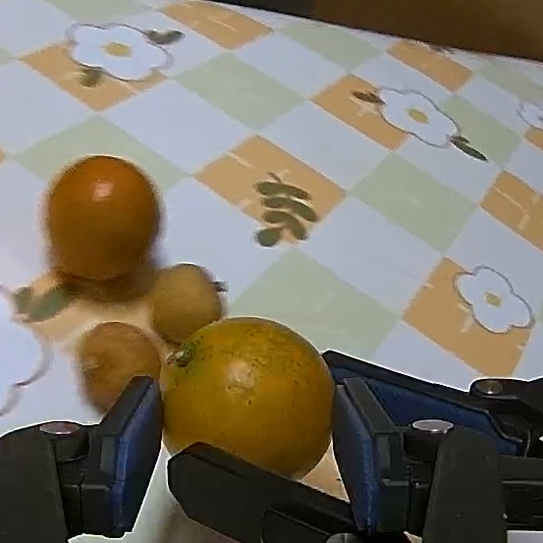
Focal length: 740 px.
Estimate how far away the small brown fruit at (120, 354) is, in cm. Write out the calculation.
Real size ≈ 2.5 cm
Edge pixels: (81, 382), (147, 336)
Apparent size = √((147 - 81)² + (382 - 336)²) = 80 px
Distance from the camera = focal length · real size / apparent size = 740 · 2.5 / 80 = 23.1 cm
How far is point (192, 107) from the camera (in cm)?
36.5
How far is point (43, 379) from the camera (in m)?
0.230
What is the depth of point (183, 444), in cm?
15.9
